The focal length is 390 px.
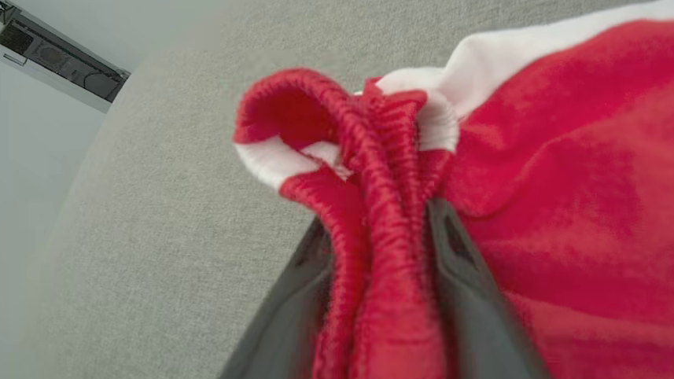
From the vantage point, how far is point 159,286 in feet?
0.872

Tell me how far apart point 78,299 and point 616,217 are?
0.385 meters

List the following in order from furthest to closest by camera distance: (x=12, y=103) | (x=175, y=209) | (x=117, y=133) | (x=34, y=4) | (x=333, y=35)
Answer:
1. (x=34, y=4)
2. (x=12, y=103)
3. (x=117, y=133)
4. (x=175, y=209)
5. (x=333, y=35)

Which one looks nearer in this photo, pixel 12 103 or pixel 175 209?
pixel 175 209

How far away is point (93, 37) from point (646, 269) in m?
1.203

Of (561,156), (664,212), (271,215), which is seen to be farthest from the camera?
(271,215)

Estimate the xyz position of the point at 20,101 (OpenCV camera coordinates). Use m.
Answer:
(-0.625, -0.176, 0.801)

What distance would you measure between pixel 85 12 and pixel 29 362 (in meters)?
0.855

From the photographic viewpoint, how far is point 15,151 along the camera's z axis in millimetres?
791

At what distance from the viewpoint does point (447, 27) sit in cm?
19.9

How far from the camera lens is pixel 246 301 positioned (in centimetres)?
20.8

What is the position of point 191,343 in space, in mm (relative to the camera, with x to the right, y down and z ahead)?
(-80, 85, 224)

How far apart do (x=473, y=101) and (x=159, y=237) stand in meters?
0.241

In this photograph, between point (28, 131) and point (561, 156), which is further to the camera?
point (28, 131)

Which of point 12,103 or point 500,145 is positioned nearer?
point 500,145

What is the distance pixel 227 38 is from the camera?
379 millimetres

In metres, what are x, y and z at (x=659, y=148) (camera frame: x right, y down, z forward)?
(0.094, -0.012, 0.104)

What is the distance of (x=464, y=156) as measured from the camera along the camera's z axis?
0.455ft

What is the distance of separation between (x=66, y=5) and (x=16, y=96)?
0.265 meters

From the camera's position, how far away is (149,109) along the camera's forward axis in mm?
421

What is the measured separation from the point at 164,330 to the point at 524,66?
0.795 feet

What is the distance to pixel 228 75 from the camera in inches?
13.16

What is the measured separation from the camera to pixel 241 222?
0.236 meters
